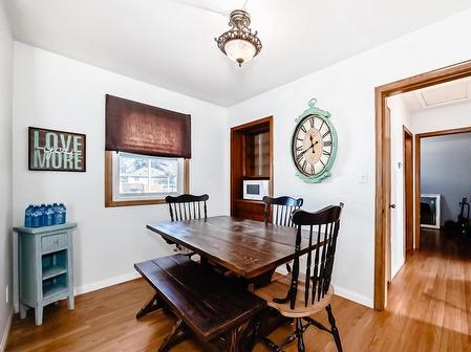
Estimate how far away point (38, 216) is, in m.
1.922
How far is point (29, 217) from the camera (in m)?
1.911
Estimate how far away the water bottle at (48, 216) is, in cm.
198.8
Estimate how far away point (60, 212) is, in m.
2.063
